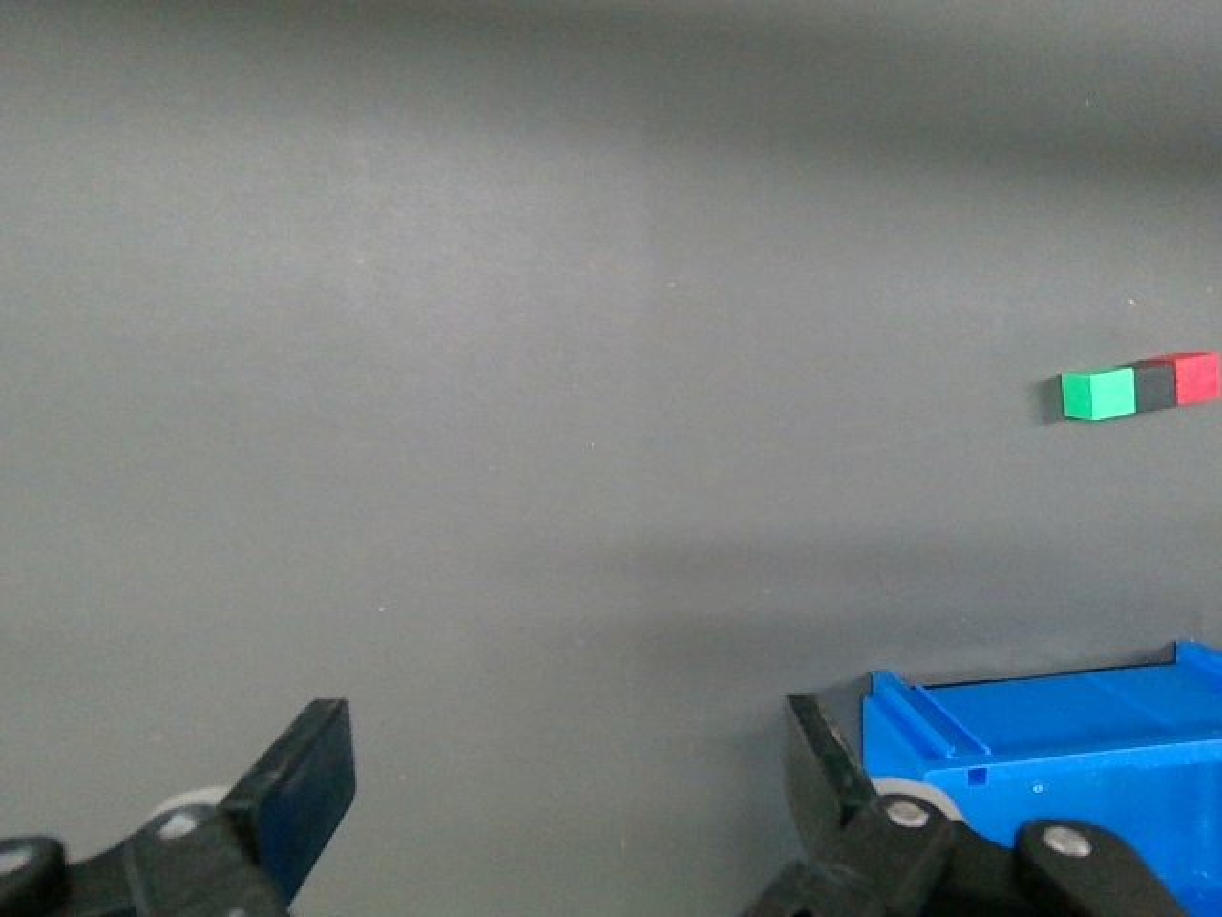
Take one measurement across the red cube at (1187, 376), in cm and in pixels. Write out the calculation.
Actual size ≈ 3.9 cm
Edge pixels: (1185, 354), (1190, 402)
Apparent size = √((1190 − 1185)² + (402 − 354)²) = 48 px
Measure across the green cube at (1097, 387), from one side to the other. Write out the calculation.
Actual size ≈ 3.8 cm
Edge pixels: (1095, 369), (1102, 418)
Apparent size = √((1102 − 1095)² + (418 − 369)²) = 49 px
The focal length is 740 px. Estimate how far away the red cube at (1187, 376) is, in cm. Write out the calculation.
Distance = focal length × actual size / apparent size = 740 × 3.9 / 48 = 60.1 cm
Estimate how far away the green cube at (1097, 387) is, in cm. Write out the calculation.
Distance = focal length × actual size / apparent size = 740 × 3.8 / 49 = 57.4 cm
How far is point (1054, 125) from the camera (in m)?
0.56
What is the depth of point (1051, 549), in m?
0.61
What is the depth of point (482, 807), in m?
0.61
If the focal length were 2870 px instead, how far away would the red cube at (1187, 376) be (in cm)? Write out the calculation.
Distance = focal length × actual size / apparent size = 2870 × 3.9 / 48 = 233.2 cm
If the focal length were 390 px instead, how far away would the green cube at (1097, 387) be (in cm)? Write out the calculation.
Distance = focal length × actual size / apparent size = 390 × 3.8 / 49 = 30.2 cm
